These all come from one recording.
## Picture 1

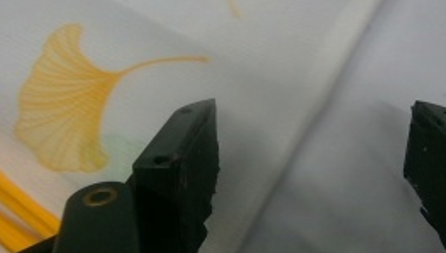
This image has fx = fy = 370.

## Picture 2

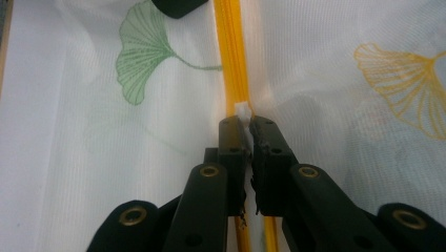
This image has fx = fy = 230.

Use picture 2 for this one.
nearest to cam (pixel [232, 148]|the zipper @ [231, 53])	pixel [232, 148]
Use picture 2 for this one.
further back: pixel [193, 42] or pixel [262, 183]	pixel [193, 42]
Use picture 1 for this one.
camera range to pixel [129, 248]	56 mm
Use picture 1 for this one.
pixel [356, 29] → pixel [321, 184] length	67 mm
